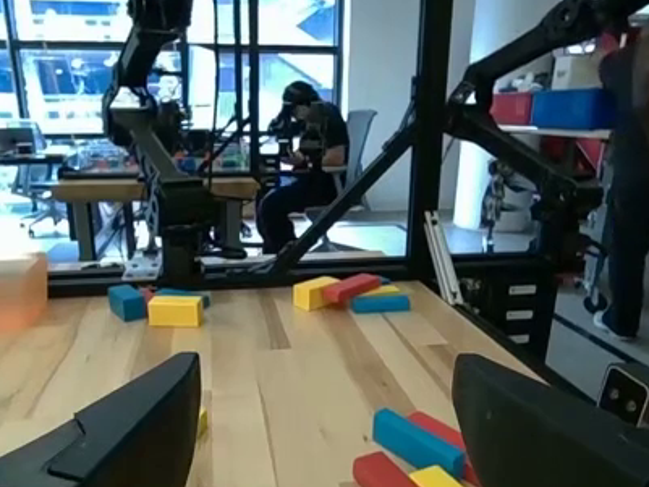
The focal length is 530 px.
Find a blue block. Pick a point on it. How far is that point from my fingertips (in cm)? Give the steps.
Where the fingertips would meet: at (331, 380), depth ≈ 11.0 cm
Blue block: at (410, 442), depth ≈ 38.0 cm
Forward = object depth - fingertip depth = 38.0 - 11.0 = 27.0 cm
Right of the fingertips ≈ 8.2 cm
Down from the fingertips ≈ 9.3 cm
Straight-line distance = sqrt(forward^2 + right^2 + down^2) = sqrt(27.0^2 + 8.2^2 + 9.3^2) = 29.7 cm
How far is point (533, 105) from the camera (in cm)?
331.1
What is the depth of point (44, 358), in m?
0.548
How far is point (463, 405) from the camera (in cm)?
10.2
